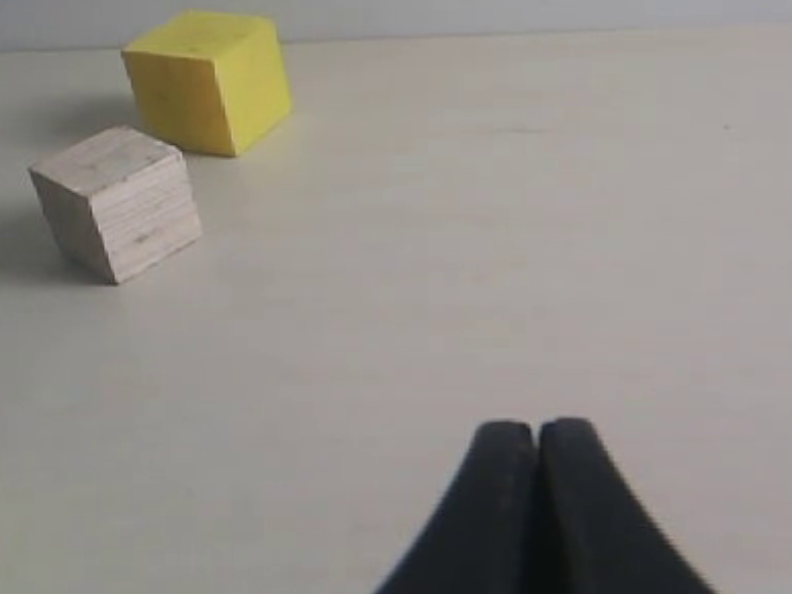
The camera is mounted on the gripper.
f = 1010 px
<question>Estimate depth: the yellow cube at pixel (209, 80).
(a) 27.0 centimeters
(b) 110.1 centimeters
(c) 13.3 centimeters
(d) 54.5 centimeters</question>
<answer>d</answer>
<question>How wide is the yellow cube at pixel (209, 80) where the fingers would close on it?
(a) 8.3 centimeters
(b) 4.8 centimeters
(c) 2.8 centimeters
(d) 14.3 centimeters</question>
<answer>a</answer>
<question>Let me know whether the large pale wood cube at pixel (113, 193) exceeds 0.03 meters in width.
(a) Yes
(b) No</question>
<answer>a</answer>
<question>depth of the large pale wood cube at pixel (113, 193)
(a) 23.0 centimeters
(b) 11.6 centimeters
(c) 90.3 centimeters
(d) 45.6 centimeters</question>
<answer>d</answer>
